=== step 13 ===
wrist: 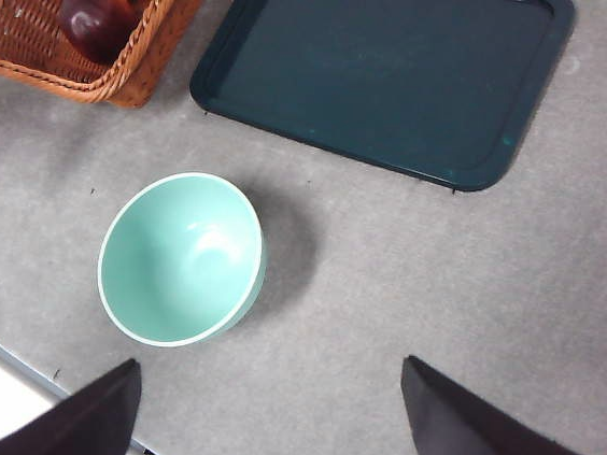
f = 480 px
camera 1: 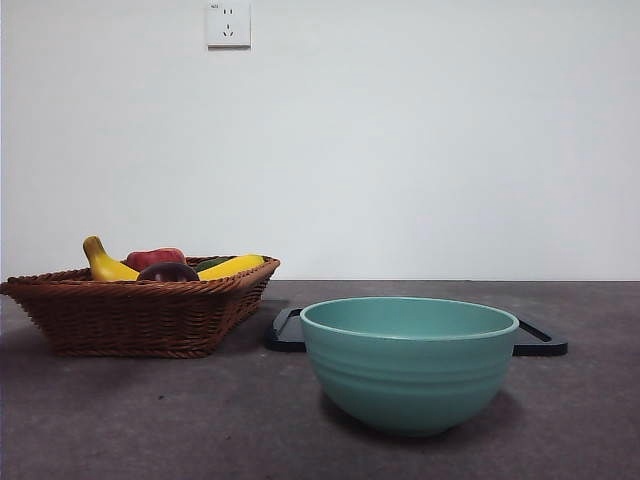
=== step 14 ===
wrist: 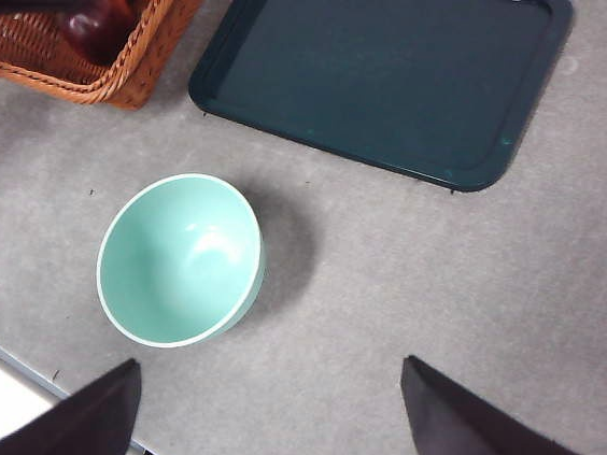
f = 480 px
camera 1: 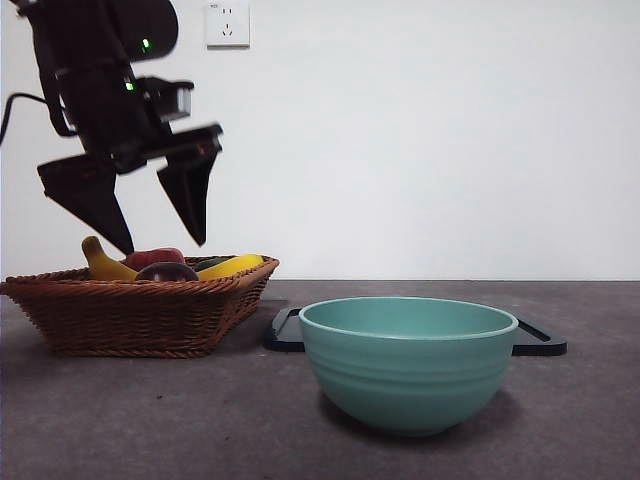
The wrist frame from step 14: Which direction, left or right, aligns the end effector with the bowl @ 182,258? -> left
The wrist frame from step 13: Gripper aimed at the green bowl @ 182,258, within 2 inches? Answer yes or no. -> No.
